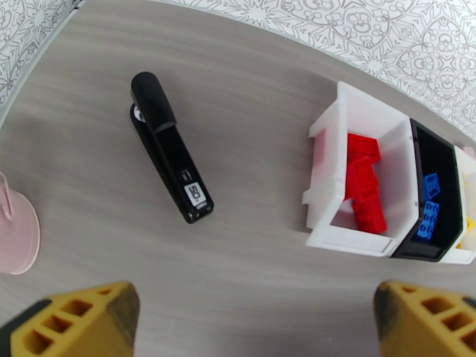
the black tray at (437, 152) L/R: right
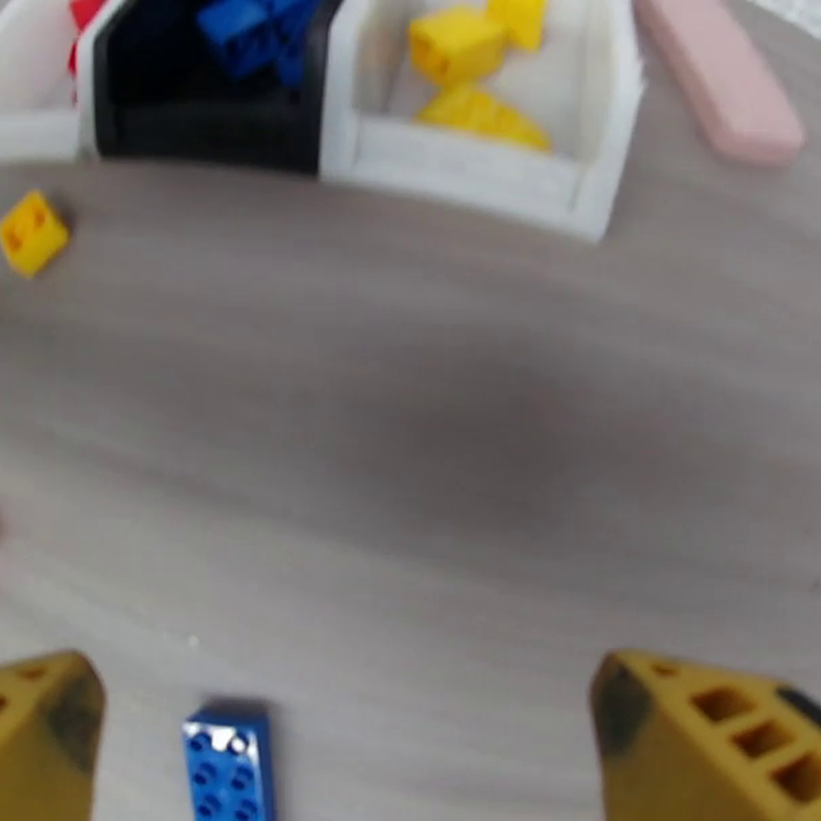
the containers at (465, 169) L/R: right
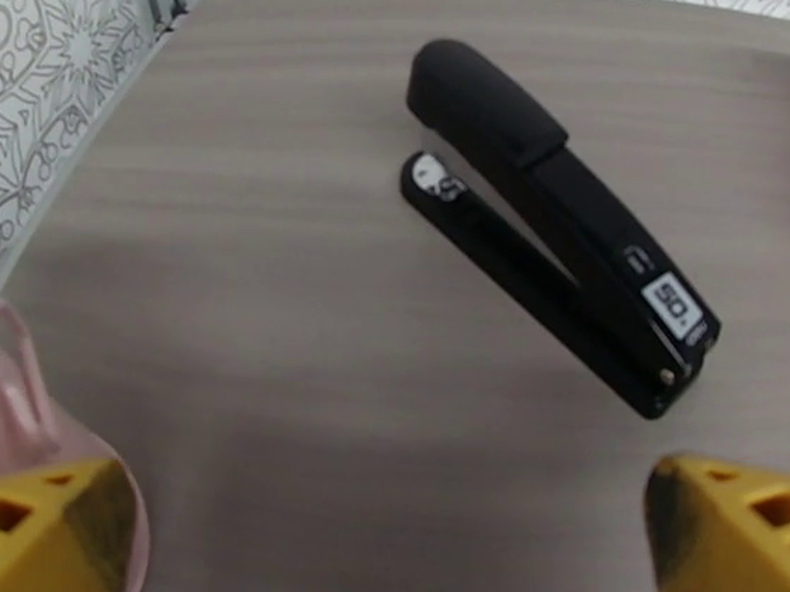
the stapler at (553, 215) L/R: right
